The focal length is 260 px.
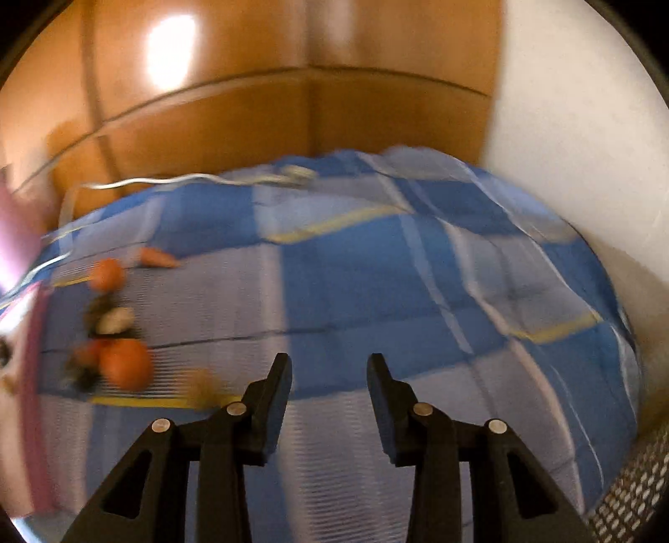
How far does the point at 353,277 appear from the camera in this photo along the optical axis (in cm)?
20.8

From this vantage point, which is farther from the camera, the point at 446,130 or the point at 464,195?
the point at 446,130

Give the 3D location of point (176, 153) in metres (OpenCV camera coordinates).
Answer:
(-0.256, -0.230, 0.328)

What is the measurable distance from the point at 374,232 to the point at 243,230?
13.0cm

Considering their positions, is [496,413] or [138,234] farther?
[138,234]

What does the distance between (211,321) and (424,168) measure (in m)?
0.380

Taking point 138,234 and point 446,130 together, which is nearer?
point 138,234

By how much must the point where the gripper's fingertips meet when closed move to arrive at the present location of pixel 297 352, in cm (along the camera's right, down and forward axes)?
(-2.2, 0.3, 3.3)

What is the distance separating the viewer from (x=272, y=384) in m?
0.090

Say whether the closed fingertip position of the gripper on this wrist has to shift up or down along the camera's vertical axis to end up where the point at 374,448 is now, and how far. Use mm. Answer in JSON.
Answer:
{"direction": "down", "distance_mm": 50}

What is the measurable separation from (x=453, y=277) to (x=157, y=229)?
332 millimetres

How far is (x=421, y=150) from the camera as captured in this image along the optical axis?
1.307 feet

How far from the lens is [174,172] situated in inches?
13.78

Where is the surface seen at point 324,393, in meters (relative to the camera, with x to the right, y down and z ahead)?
(-0.003, 0.061, 0.143)

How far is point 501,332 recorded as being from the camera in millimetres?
164

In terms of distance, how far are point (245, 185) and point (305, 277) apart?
151 millimetres

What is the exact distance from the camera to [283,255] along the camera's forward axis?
0.225 metres

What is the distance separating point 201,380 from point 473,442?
0.138 metres

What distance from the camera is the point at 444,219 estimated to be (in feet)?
0.895

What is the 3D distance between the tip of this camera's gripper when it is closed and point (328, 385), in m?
0.027

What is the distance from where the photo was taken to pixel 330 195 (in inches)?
9.52

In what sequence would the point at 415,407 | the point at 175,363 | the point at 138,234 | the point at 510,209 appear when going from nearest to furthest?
the point at 415,407
the point at 175,363
the point at 138,234
the point at 510,209

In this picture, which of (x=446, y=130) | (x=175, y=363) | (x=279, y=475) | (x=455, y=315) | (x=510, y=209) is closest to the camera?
(x=279, y=475)

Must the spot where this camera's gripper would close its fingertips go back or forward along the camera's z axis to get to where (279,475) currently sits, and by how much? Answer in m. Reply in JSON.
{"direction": "back", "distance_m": 0.021}

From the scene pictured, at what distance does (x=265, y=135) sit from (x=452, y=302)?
0.367 metres

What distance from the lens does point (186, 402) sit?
0.135 metres

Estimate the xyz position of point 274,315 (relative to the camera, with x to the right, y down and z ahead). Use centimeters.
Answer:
(-4.0, 1.8, 18.2)
